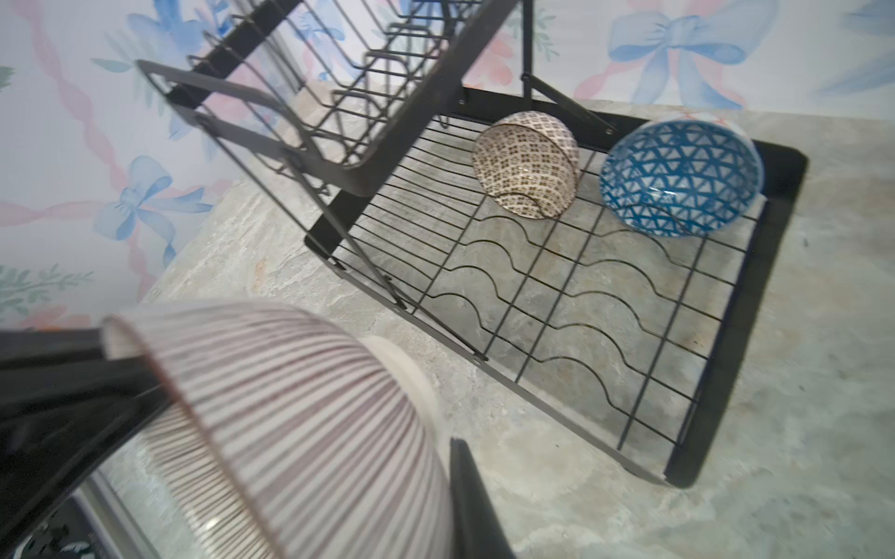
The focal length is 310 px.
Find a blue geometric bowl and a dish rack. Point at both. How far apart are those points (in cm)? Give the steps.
Blue geometric bowl: pixel (682, 175), depth ≈ 31.0 cm
Dish rack: pixel (604, 319), depth ≈ 30.8 cm
Offset across the image ≈ 15.6 cm
Depth offset = 31.0 - 30.8 = 0.2 cm
Distance = √(offset across the image² + depth offset²) = √(15.6² + 0.2²) = 15.6 cm
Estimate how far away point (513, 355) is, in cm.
32.2
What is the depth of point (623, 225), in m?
0.334
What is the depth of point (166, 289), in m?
0.526
